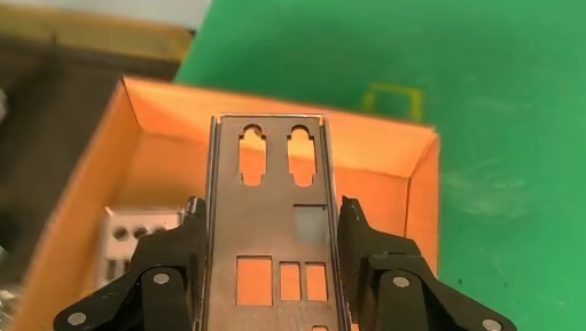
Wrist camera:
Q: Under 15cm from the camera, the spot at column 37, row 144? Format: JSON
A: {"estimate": false}
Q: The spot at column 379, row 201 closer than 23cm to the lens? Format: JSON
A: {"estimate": false}
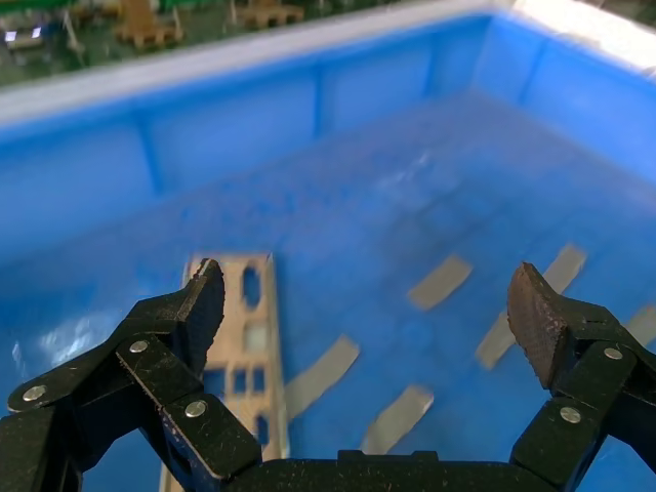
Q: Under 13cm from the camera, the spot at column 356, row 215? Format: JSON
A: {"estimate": false}
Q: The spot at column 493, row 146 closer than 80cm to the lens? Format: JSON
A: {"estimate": true}
